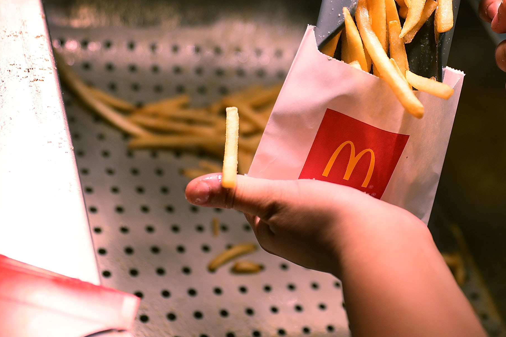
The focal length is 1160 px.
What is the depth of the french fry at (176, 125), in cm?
97.0
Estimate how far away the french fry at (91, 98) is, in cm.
95.8
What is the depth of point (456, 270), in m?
0.995
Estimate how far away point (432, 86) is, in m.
0.702
